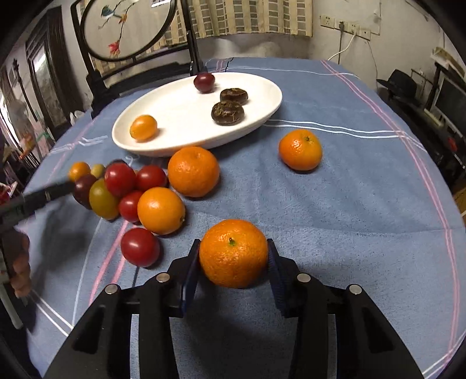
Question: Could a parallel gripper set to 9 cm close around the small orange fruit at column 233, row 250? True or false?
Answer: true

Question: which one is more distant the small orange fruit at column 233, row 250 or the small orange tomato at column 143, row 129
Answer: the small orange tomato

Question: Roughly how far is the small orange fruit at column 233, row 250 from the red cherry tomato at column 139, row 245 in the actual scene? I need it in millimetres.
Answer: 67 mm

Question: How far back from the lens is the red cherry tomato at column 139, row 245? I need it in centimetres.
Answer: 11.0 cm

